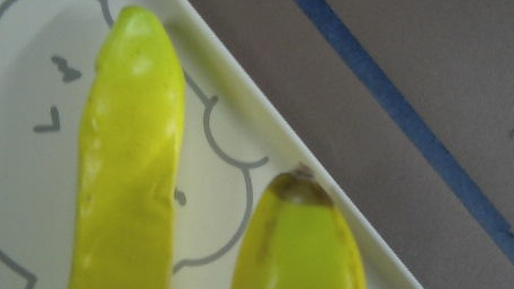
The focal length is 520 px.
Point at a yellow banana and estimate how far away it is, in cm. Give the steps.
Position in the image: (132, 122)
Endpoints: (79, 174), (173, 186)
Span in pixels = √((173 − 79)² + (186 − 174)²) = 95 px
True span ≈ 2.7 cm
Depth = focal length × true span / span in pixels = 520 × 2.7 / 95 = 14.8 cm
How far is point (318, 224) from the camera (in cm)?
13.0
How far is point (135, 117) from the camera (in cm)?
15.2
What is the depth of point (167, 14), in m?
0.184
